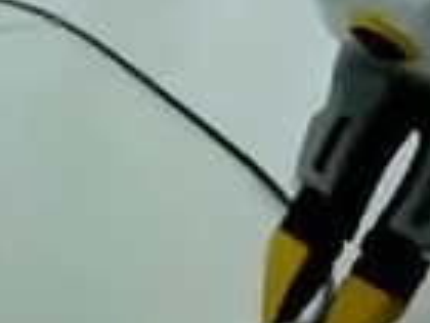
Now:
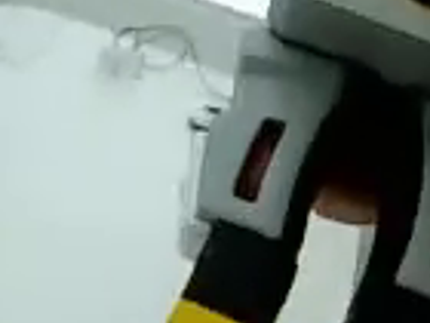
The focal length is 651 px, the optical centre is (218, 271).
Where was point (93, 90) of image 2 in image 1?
hidden
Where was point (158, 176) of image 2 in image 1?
out of view
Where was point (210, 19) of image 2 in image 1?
out of view
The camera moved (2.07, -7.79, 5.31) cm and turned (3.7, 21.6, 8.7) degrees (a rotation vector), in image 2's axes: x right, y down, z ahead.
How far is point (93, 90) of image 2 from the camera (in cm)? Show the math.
In image 1: hidden, so can't triangulate
Depth by eye ≈ 119.8 cm
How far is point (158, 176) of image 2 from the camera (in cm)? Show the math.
In image 1: out of view, so can't triangulate
Depth by eye ≈ 86.9 cm
